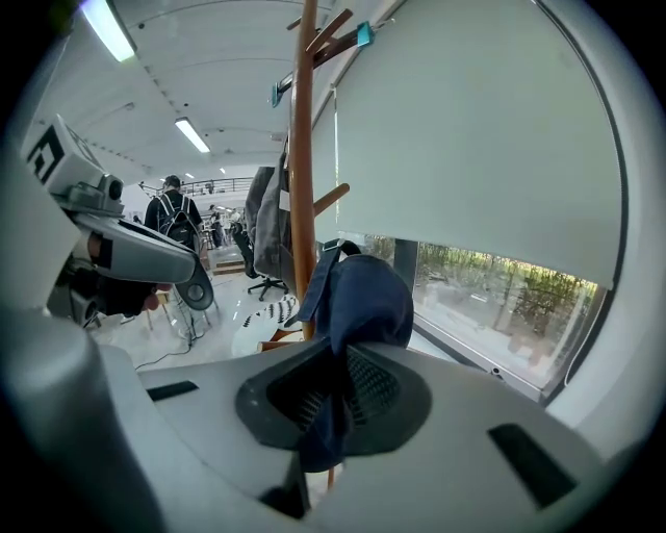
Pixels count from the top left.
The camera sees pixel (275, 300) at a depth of 2.095 metres.
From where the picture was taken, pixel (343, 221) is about 1.435 metres away.
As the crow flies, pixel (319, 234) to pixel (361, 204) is 1.240 metres.
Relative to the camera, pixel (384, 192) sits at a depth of 0.860 metres.
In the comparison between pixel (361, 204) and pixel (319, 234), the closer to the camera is pixel (361, 204).
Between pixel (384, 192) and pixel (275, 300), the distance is 1.930 metres.
